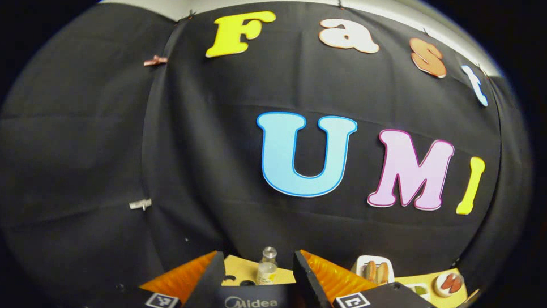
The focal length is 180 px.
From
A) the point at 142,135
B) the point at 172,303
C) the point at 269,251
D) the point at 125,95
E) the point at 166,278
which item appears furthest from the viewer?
the point at 142,135

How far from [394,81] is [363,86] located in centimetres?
14.7

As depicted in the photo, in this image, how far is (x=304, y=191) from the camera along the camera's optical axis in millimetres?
617

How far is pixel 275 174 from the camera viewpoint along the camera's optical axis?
0.64 metres

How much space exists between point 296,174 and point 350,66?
50.9cm

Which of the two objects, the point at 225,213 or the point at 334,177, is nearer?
the point at 334,177

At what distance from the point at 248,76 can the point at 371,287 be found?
0.75 m

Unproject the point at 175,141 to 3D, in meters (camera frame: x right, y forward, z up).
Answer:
(-0.420, 0.714, 0.071)

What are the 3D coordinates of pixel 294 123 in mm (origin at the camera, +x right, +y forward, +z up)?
(73, 622, 119)

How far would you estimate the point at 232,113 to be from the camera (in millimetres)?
674

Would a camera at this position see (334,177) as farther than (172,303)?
Yes

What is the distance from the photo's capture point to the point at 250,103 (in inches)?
25.86

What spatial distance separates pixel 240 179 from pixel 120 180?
1.681ft

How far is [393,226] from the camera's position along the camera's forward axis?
0.55 meters

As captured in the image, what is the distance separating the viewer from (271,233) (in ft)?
2.13

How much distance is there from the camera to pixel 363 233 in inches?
22.75

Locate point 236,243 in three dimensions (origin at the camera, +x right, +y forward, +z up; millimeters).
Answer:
(-157, 684, -432)

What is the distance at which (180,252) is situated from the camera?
722mm

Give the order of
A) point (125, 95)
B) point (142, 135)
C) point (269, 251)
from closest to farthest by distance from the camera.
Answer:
point (269, 251), point (125, 95), point (142, 135)

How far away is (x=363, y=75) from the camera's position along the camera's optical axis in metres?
0.56

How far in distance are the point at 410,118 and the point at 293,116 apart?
451 millimetres

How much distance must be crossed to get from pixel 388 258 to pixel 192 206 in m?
0.92
